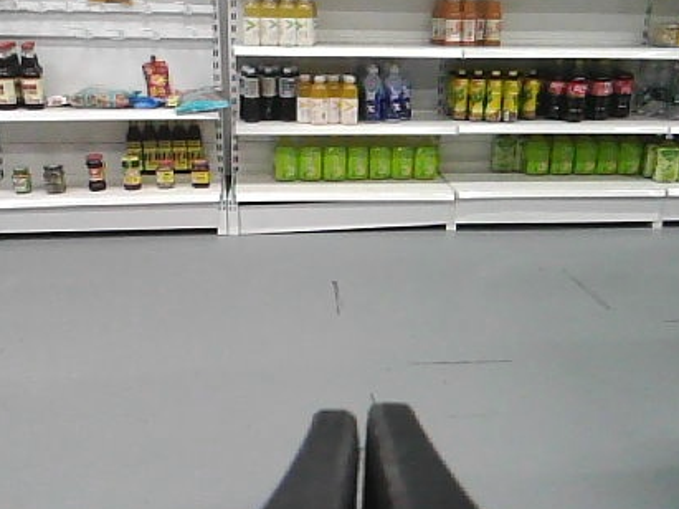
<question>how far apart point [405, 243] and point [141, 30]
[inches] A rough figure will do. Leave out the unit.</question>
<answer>53</answer>
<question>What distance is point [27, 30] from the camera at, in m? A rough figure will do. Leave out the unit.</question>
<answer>3.22</answer>
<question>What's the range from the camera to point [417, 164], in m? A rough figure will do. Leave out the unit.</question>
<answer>3.37</answer>
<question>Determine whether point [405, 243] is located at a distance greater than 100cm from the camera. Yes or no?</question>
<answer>yes</answer>
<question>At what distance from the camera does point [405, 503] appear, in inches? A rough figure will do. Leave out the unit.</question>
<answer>4</answer>
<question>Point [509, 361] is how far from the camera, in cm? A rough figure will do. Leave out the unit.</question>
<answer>220</answer>
